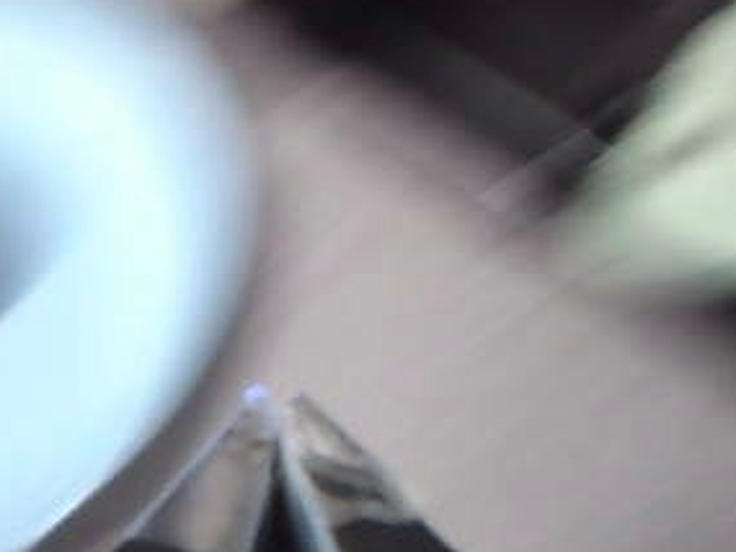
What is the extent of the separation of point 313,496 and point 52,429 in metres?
0.220

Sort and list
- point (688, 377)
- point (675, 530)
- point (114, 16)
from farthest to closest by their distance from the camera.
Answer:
point (114, 16)
point (688, 377)
point (675, 530)

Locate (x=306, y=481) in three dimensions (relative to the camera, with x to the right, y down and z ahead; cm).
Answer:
(-0.6, 1.9, 11.0)

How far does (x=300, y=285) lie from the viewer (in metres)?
0.344

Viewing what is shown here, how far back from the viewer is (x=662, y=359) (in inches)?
13.29

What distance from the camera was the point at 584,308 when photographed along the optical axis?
345 mm

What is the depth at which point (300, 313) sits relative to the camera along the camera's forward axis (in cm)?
33.9

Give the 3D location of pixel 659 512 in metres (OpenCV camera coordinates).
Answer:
(0.076, 0.061, 0.316)

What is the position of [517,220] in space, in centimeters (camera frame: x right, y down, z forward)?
(4.5, -1.7, 35.8)

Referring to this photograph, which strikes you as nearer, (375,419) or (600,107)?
(375,419)

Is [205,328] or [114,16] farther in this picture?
[114,16]

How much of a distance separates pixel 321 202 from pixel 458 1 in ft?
0.300

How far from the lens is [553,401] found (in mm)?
329

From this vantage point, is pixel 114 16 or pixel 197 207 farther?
pixel 114 16

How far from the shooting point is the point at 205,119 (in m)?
0.371

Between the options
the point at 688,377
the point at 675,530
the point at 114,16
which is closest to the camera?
the point at 675,530

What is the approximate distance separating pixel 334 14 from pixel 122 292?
0.110 meters

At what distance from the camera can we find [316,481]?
110 millimetres

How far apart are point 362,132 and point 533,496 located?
127 millimetres

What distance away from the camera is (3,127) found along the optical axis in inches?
14.18

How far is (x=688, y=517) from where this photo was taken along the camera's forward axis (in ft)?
1.035

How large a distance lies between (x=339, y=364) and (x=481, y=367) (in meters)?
0.040

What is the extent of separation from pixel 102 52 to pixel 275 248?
85 mm
